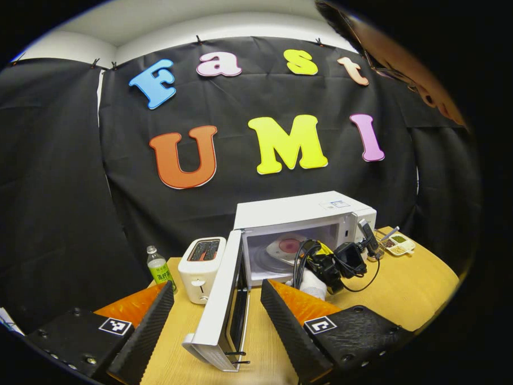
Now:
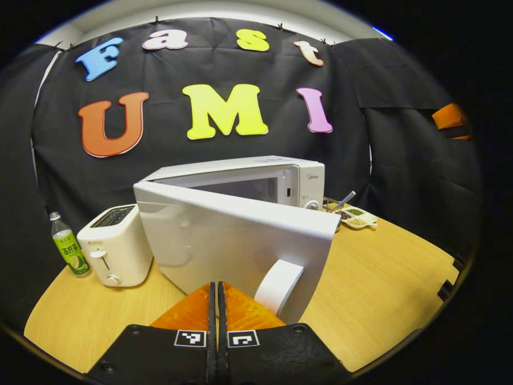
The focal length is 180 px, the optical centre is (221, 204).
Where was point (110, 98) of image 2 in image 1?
[180, 130]
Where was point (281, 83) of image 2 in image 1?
[336, 110]
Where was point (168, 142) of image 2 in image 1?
[239, 176]
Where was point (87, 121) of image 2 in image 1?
[160, 153]
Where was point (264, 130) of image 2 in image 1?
[325, 163]
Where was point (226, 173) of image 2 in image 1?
[302, 222]
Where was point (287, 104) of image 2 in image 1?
[343, 134]
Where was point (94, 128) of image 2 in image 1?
[169, 160]
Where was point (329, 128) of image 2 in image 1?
[381, 156]
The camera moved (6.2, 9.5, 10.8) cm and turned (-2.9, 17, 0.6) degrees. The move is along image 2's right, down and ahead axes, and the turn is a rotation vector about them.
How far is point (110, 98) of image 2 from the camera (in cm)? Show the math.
Match in image 1: (180, 130)
Lens distortion: too large to triangulate
Depth ≈ 51.0 cm
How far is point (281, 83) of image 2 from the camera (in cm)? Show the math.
Match in image 1: (336, 110)
Lens distortion: too large to triangulate
Depth ≈ 66.5 cm
